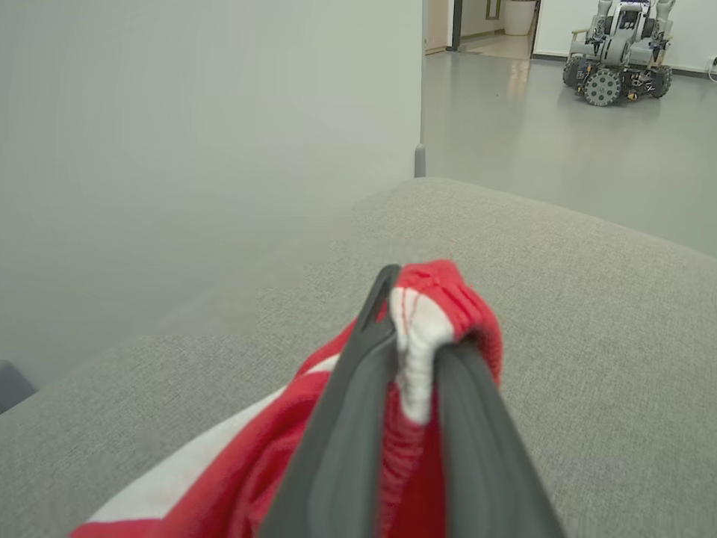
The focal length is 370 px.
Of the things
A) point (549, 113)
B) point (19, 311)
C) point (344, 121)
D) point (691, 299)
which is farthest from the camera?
point (549, 113)

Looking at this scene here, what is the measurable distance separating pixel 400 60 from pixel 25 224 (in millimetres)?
756

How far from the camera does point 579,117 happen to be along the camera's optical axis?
2103 mm

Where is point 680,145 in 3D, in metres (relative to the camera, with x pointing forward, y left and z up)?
(1.660, -1.672, 0.643)

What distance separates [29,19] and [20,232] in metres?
0.243

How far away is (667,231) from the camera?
1168mm

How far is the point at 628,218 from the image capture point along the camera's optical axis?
1.260 m

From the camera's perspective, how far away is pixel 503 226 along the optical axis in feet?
1.366

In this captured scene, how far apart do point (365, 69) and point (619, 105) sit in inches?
94.04

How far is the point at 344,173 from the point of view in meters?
0.831

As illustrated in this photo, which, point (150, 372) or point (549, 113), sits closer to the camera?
point (150, 372)

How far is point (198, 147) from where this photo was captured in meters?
0.584

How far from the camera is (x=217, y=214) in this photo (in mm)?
648

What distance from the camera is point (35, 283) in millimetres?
503

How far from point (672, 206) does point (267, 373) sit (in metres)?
1.690

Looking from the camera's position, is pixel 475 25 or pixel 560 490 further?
pixel 475 25

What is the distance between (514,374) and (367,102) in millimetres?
715

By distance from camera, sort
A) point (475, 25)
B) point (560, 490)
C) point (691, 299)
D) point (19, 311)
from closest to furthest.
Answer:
point (560, 490) → point (691, 299) → point (19, 311) → point (475, 25)

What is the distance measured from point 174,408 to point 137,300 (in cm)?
40.8

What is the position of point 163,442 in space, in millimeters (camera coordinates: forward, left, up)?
(244, 122, -110)

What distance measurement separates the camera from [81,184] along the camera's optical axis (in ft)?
1.632

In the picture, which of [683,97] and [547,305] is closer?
[547,305]

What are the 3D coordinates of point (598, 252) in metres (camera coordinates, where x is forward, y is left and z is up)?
(0.365, -0.259, 0.017)
